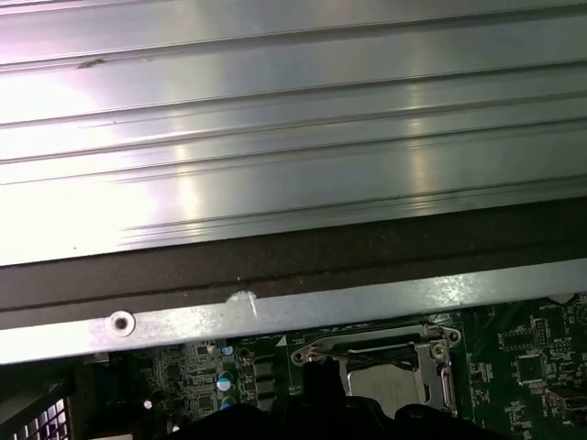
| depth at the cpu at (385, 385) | 20.8cm |
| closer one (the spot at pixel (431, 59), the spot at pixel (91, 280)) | the spot at pixel (91, 280) |
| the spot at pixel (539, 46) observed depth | 24.5cm |
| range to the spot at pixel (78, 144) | 24.5cm |
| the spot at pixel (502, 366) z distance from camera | 21.9cm |
